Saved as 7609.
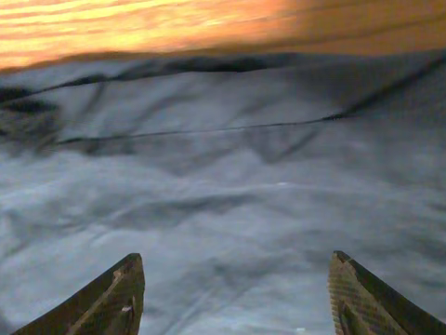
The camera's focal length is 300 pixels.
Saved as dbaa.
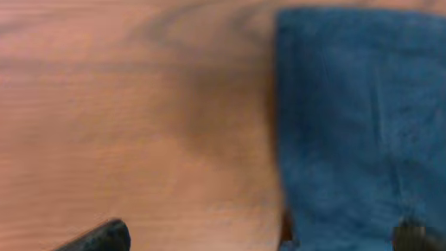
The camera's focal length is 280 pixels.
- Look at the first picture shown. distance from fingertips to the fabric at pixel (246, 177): 4.4 in.
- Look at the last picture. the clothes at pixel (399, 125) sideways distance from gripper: Right 5.2 in.
